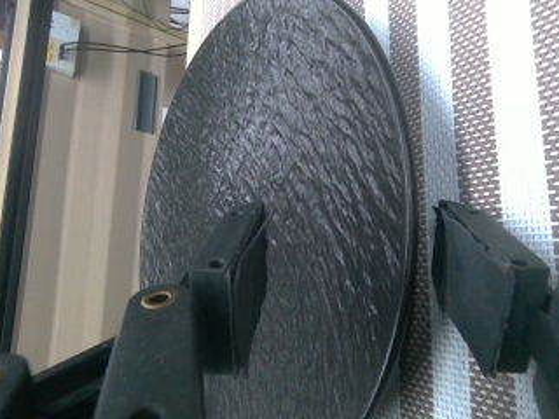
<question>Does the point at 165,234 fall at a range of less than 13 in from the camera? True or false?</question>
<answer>true</answer>
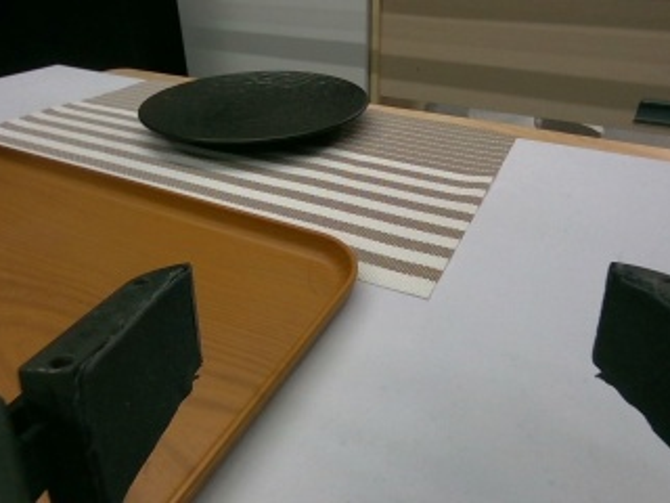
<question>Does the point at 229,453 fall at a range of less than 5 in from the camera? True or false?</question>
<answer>false</answer>
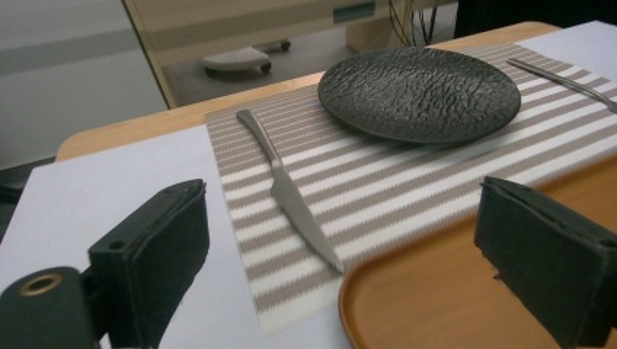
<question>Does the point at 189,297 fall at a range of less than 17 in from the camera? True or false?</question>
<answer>true</answer>
